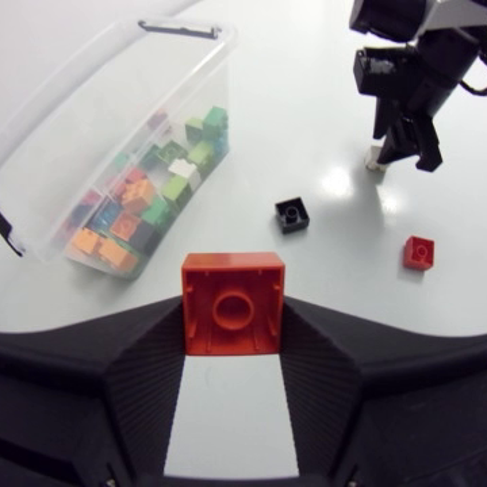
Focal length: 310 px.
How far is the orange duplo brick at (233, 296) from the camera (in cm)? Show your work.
True span ≈ 3.5 cm
Edges: (233, 253), (233, 355)
Apparent span = 355 − 253 = 102 px
Depth = focal length × true span ÷ apparent span = 310 × 3.5 ÷ 102 = 10.6 cm
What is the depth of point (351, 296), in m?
0.308
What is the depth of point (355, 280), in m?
0.315
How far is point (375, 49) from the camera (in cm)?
23.4
